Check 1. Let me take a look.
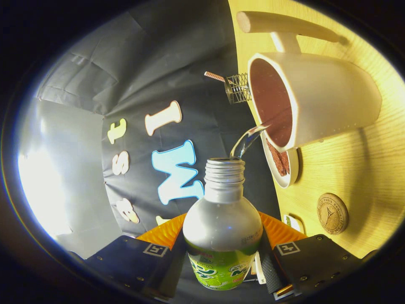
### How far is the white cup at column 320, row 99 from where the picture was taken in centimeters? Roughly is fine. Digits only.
4

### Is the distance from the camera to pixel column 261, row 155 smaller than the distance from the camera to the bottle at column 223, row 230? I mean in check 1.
no

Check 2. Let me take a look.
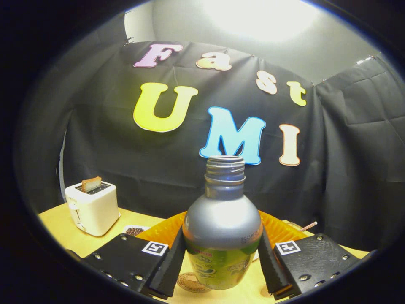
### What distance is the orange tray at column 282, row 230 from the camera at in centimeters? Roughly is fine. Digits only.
8

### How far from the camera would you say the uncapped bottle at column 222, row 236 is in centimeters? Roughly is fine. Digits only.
8

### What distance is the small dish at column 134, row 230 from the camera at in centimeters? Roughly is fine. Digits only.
35

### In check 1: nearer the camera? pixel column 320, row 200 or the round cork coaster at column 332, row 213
round cork coaster at column 332, row 213

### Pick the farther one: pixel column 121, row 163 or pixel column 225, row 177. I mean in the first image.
pixel column 121, row 163

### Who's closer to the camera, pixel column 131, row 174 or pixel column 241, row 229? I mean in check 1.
pixel column 241, row 229

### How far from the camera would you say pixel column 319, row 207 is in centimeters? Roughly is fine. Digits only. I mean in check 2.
60

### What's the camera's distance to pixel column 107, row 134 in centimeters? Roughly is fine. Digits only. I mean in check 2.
56

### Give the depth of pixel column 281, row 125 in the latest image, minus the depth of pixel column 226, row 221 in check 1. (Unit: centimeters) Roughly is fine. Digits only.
63

